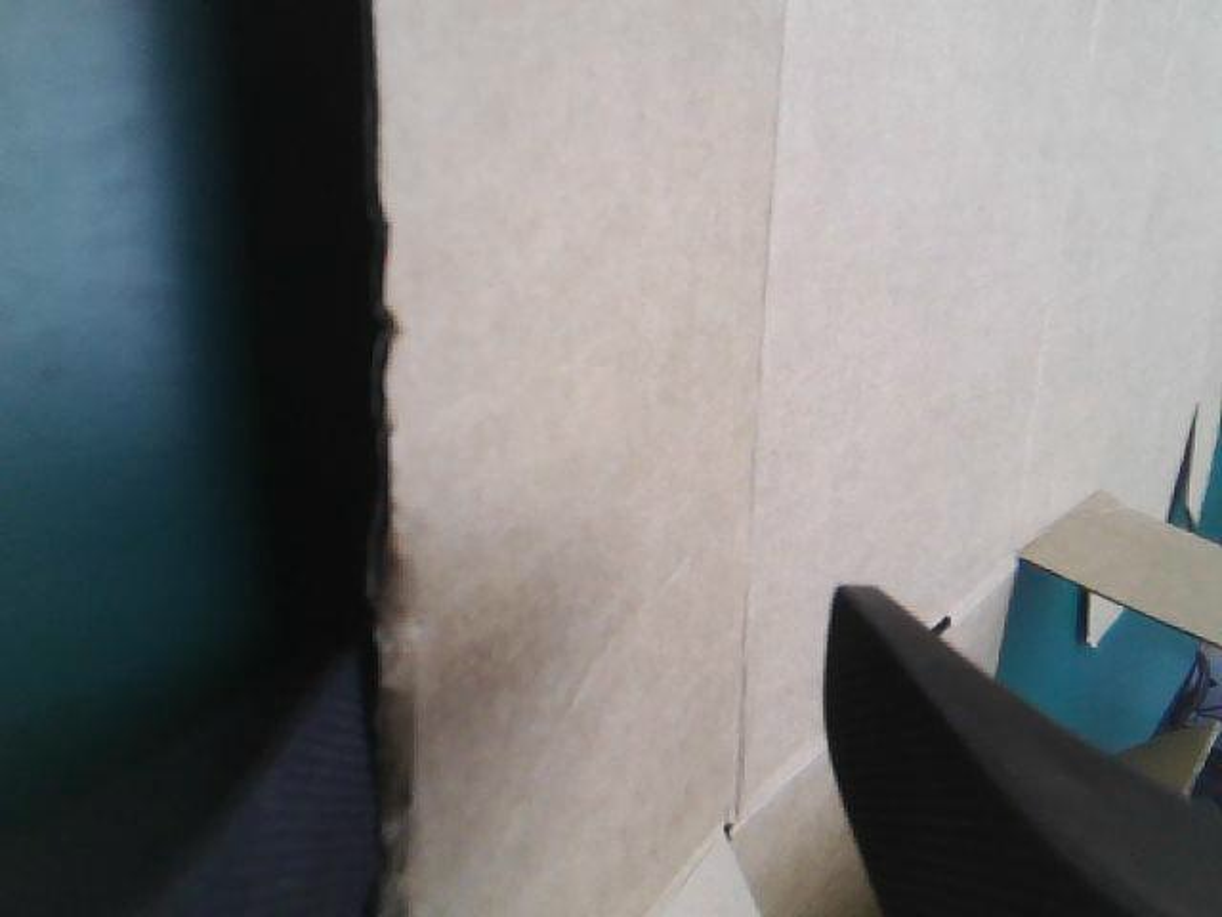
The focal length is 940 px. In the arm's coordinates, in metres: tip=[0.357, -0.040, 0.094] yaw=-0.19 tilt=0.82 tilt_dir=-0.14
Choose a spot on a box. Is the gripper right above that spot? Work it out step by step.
Box: pixel (575, 383)
Where the gripper would land: (539, 621)
Error right in the image: about 0.009 m
Error up in the image: about 0.032 m
Image right, in the arm's axes = (cos(yaw), sin(yaw)) = (cos(-0.19), sin(-0.19)) = (0.982, -0.189)
Image up, in the arm's axes = (-sin(yaw), cos(yaw)) = (0.189, 0.982)
Move = error right * image right + error up * image up = 0.009 * (0.982, -0.189) + 0.032 * (0.189, 0.982) = (0.015, 0.030) m
Target = tip + move = (0.357, -0.040) + (0.015, 0.030) = (0.372, -0.010) m
Distance to move = sqrt(0.015^2 + 0.030^2) = 0.034 m
Lined up (within 0.02 m)? 0.034 >= 0.02, so no
